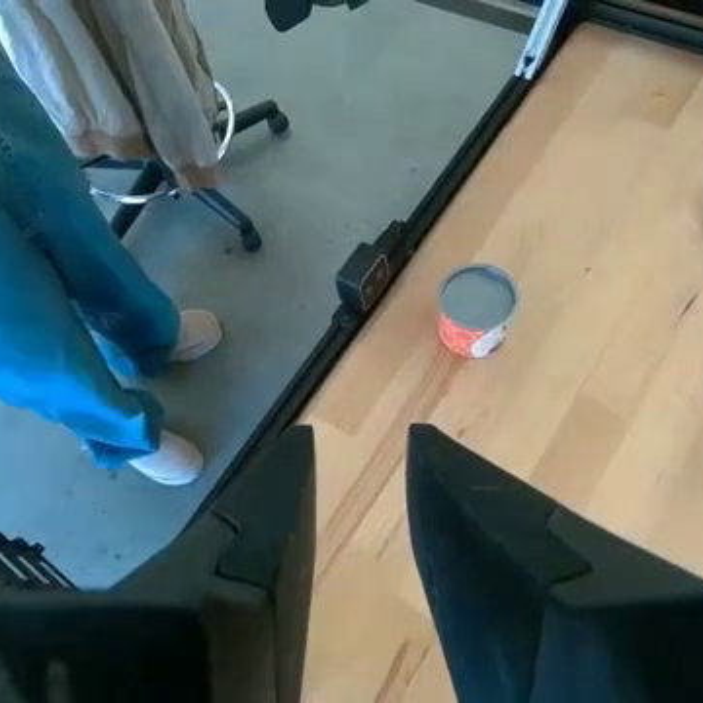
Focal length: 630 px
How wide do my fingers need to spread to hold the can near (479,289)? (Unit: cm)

6.0

